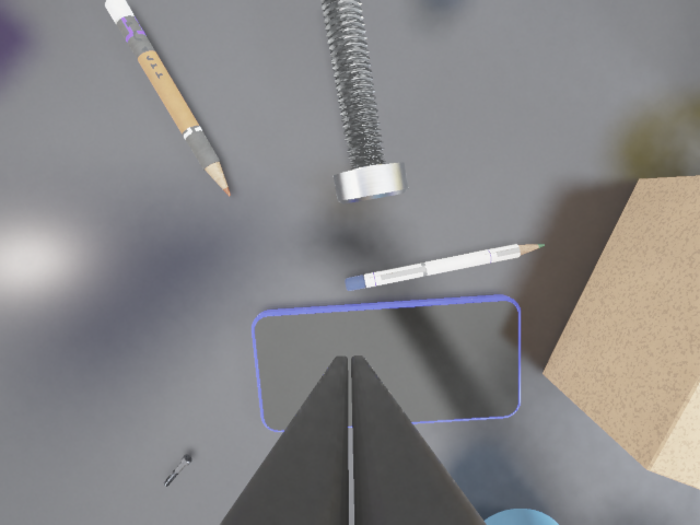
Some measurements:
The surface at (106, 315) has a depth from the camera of 0.25 m.
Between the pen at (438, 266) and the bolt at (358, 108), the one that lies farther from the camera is the pen.
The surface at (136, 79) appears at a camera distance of 0.23 m.
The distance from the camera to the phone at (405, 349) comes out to 0.24 m.
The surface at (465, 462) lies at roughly 0.26 m from the camera.
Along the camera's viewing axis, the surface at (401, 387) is 0.25 m out.
